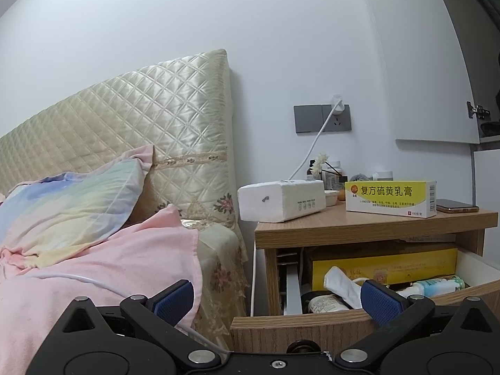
Q: If a person has spotted the white tissue pack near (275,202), is looking leftward in the picture the right advice for finding the phone?
A: no
Q: Should a person facing the camera turn right to look at the phone?
A: no
